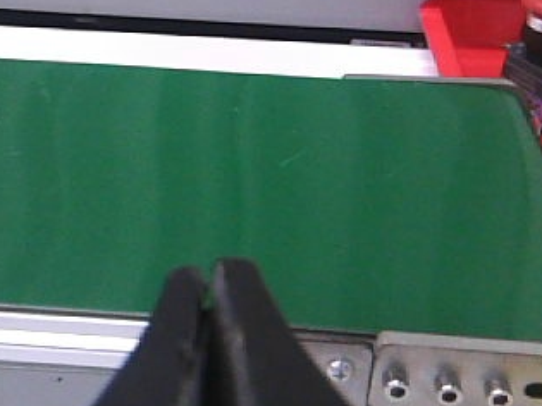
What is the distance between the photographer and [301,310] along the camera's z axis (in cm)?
24.9

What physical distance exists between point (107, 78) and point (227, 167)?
0.081m

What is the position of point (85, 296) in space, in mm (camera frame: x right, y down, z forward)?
(-54, 27, 249)

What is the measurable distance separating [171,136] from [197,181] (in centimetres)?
3.0

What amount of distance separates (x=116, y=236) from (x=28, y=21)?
32.3 centimetres

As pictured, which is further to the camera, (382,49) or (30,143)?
(382,49)

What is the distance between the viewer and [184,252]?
10.51 inches

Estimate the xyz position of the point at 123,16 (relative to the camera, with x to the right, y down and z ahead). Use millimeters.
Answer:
(-98, -123, 542)

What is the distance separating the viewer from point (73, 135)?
31.5 cm

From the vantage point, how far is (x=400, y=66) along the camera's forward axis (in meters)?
0.515

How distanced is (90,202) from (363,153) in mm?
102

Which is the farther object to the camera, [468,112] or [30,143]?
[468,112]

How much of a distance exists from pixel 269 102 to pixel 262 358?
0.258 meters

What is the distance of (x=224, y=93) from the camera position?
1.130 feet

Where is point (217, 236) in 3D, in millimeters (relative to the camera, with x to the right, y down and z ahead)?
(-17, 11, 274)

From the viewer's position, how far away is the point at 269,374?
87mm

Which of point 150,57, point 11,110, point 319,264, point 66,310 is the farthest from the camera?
point 150,57

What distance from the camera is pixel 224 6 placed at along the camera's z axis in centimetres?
53.2

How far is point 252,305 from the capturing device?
102 mm

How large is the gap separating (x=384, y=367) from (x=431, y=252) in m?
0.047

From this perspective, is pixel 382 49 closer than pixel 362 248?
No

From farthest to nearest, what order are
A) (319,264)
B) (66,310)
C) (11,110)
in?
1. (11,110)
2. (319,264)
3. (66,310)

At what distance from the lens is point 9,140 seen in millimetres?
311
